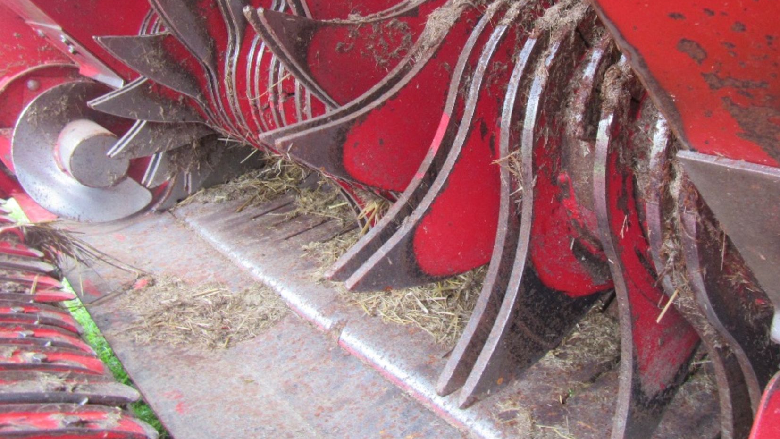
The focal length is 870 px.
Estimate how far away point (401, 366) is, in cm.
111.7
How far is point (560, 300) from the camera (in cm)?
95.8
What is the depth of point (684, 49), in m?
0.62
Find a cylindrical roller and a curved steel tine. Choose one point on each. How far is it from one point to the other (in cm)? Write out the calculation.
Cylindrical roller: pixel (90, 154), depth: about 160.8 cm
Curved steel tine: pixel (532, 265), depth: about 92.6 cm
Gap in the image plane: about 76.3 cm
Depth gap = 160.8 - 92.6 = 68.2 cm
Total distance = sqrt(gap in the image plane^2 + depth gap^2) = sqrt(76.3^2 + 68.2^2) = 102.3 cm
